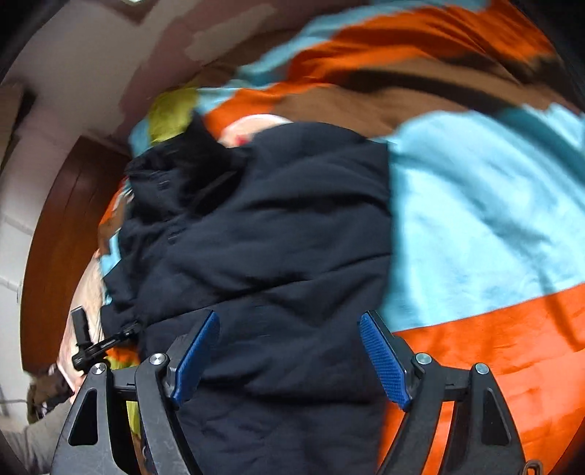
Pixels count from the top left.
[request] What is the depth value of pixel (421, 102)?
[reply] Roughly 22.8 centimeters.
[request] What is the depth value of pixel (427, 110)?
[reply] Roughly 22.3 centimeters.
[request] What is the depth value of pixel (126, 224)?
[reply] Roughly 40.7 centimeters.
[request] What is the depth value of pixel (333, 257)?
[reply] Roughly 19.8 centimeters.
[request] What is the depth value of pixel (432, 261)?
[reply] Roughly 19.9 centimeters.
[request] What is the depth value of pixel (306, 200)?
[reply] Roughly 21.6 centimeters.
